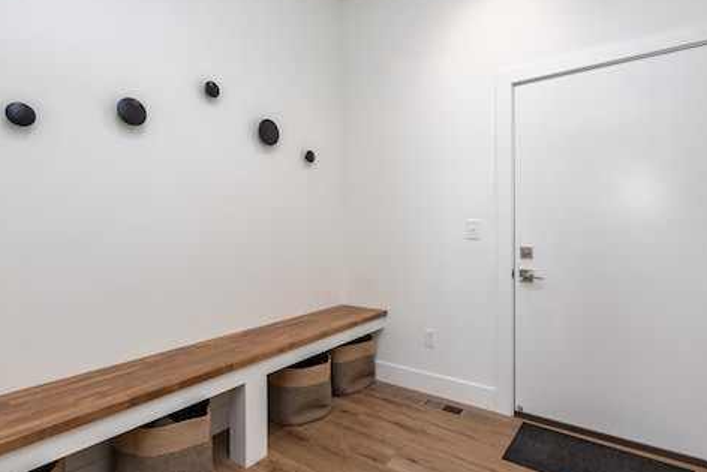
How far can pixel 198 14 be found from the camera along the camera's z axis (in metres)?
2.10

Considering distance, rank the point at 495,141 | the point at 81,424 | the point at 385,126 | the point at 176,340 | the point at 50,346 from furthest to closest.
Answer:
the point at 385,126 → the point at 495,141 → the point at 176,340 → the point at 50,346 → the point at 81,424

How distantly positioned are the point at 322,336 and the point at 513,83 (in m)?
1.91

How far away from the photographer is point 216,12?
2190 mm

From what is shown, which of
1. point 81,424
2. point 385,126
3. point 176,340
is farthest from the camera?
point 385,126

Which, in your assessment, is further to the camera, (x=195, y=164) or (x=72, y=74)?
(x=195, y=164)

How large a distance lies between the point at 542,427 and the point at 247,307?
187 cm

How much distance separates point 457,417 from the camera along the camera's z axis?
7.78ft

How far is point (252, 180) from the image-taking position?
2402 millimetres

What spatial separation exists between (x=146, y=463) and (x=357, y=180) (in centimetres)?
218

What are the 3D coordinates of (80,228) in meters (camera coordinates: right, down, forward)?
(-1.19, -0.04, 1.68)

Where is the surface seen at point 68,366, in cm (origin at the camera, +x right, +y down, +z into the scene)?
(-121, 55, 165)

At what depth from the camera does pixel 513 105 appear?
2.31 metres

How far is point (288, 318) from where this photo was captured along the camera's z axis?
8.71 ft

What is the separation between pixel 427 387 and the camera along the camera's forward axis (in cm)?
271

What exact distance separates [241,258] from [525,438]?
1.90m

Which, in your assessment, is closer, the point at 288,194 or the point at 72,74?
the point at 72,74

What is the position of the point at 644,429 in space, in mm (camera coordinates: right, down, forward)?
(1495, 989, 1993)

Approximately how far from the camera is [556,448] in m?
2.03

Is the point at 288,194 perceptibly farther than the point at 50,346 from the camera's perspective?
Yes

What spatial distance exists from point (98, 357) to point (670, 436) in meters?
2.77

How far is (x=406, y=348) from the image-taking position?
111 inches

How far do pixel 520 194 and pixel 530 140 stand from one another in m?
0.32
